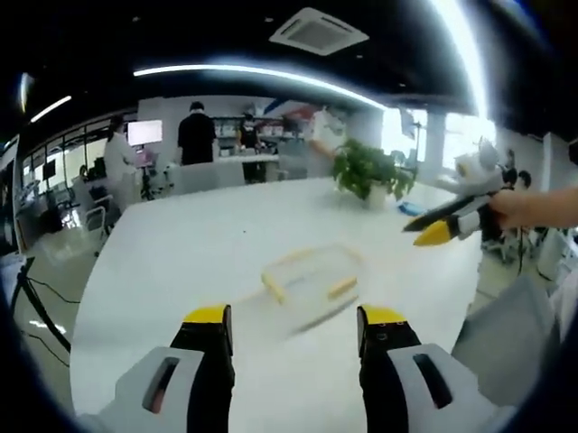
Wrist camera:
Which is nearer in depth, the spot at pixel (274, 124) or the spot at pixel (230, 67)? -> the spot at pixel (230, 67)
The spot at pixel (400, 310) — depth? -> 0.28 metres
Let me know whether the spot at pixel (207, 163) is farther from the camera than 0.5 metres. Return a boolean. -> true
What's the depth to the spot at pixel (324, 84)? -> 3.51 metres
